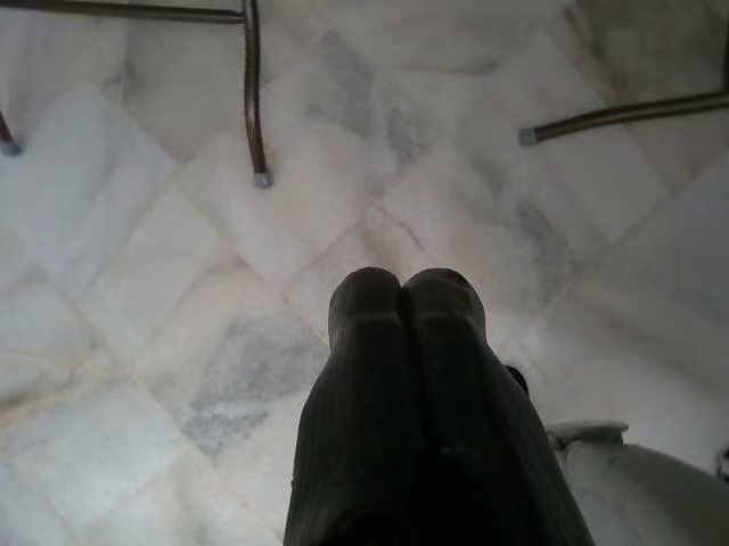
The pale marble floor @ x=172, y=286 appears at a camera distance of 710mm.
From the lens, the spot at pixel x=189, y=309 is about 701mm away.
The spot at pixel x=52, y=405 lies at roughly 714mm from the camera.
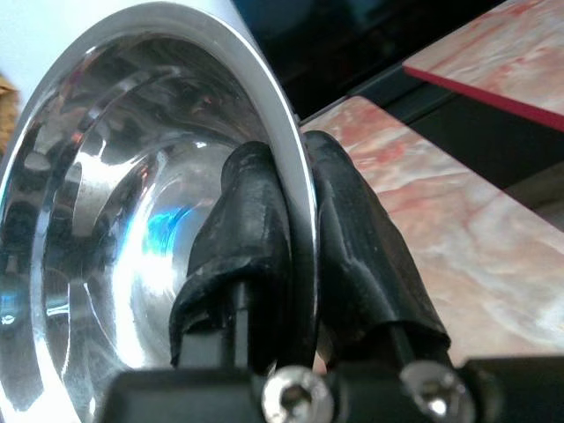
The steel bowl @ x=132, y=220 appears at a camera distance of 147mm.
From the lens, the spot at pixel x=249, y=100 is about 76mm away.
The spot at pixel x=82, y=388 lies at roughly 134mm from the camera.
